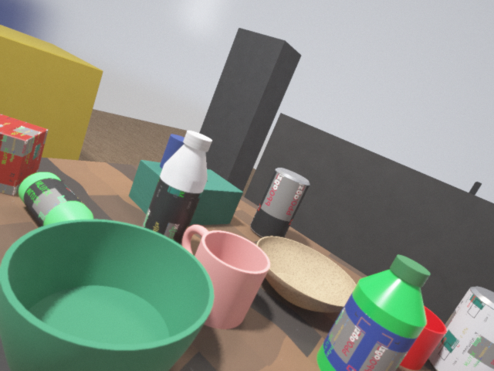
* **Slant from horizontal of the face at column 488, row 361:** 90°
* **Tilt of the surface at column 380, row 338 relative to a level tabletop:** 90°
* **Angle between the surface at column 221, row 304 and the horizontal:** 89°
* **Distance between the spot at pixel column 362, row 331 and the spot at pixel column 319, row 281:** 17.7 centimetres
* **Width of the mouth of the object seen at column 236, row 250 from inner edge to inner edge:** 6.9 centimetres
